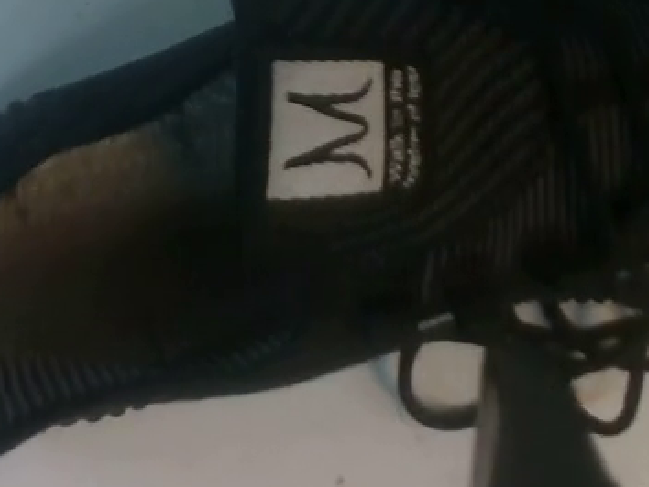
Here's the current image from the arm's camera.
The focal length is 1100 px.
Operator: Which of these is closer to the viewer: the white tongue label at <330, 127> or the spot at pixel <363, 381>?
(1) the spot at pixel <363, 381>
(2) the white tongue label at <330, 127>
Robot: (2)
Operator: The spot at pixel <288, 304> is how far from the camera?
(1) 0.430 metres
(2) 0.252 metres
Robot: (2)
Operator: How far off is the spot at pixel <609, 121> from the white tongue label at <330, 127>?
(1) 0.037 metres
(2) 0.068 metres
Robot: (2)
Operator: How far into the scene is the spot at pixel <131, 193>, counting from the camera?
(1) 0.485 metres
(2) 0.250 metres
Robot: (2)
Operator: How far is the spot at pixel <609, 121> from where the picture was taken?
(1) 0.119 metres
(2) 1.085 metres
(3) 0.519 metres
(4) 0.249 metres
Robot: (4)
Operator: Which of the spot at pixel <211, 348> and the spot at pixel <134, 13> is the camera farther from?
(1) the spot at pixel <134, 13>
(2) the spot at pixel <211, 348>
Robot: (1)
